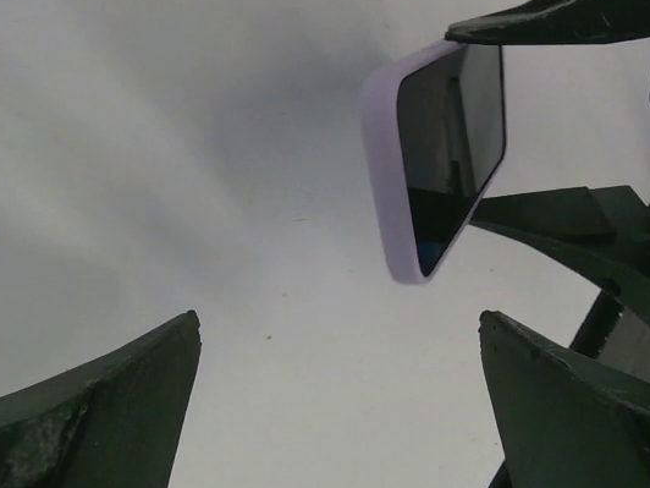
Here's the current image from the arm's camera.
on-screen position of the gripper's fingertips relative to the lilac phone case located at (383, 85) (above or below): Below.
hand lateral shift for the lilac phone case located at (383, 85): 1.3 cm right.
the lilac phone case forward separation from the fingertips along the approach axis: 5.0 cm.
